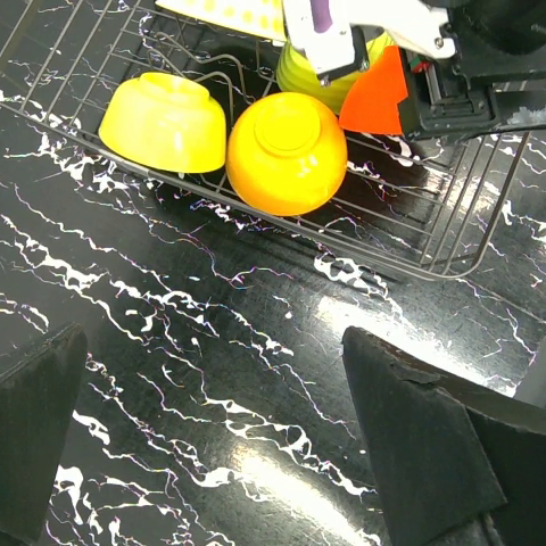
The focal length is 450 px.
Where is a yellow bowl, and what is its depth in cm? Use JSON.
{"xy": [163, 122], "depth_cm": 34.2}
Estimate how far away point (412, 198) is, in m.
0.414
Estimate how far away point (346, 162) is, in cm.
39.3
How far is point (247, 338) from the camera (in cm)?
41.0
